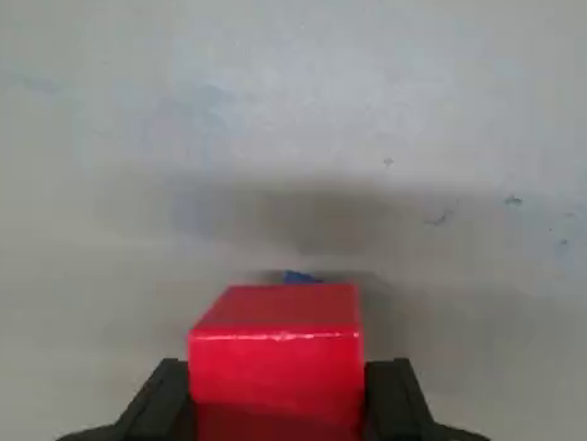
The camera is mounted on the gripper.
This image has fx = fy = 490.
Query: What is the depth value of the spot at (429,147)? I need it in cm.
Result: 22.3 centimeters
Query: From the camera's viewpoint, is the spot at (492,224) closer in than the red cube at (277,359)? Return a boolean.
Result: false
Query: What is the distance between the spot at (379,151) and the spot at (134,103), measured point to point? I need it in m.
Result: 0.117 meters
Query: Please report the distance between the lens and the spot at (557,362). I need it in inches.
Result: 9.1 inches
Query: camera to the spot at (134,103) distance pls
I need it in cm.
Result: 23.3 centimeters
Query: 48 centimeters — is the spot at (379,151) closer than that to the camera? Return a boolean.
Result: true
